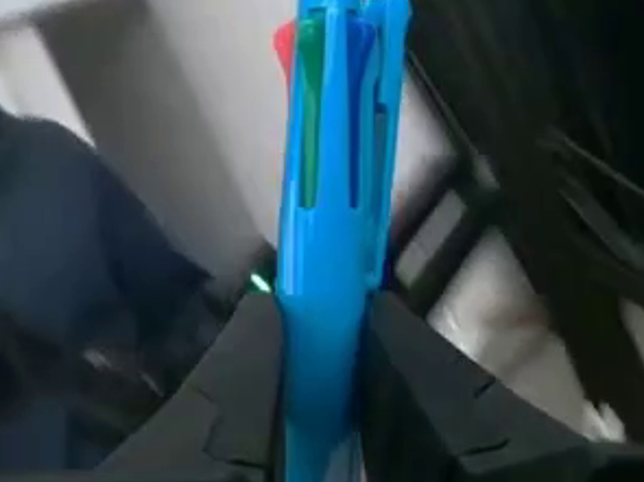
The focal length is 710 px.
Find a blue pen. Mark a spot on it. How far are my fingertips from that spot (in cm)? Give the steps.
Where the fingertips would meet: at (314, 320), depth: about 10.9 cm
Blue pen: at (348, 53), depth: about 9.5 cm
Ahead = object depth - fingertip depth = 9.5 - 10.9 = -1.4 cm
Right of the fingertips: about 0.3 cm
Down from the fingertips: about -3.8 cm
Distance = sqrt(ahead^2 + right^2 + down^2) = sqrt((-1.4)^2 + 0.3^2 + (-3.8)^2) = 4.1 cm
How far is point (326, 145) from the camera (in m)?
0.09
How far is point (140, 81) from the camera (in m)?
3.82
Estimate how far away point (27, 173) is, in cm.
70.6
